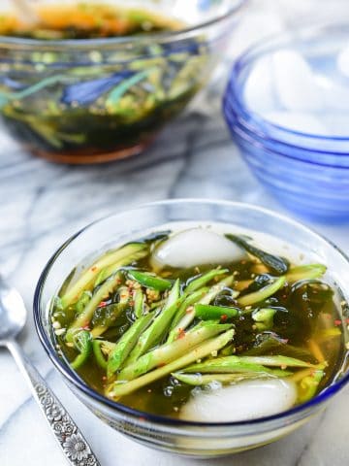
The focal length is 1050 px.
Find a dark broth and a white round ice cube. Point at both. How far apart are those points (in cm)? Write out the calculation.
Dark broth: pixel (282, 336), depth ≈ 41.5 cm
White round ice cube: pixel (240, 401), depth ≈ 38.4 cm
Difference in the image plane ≈ 2.8 cm
Depth difference = 41.5 − 38.4 = 3.1 cm
Distance = √(difference in the image plane² + depth difference²) = √(2.8² + 3.1²) = 4.2 cm
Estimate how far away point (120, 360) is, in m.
0.40
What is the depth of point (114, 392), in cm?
38.9
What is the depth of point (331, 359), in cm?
40.6
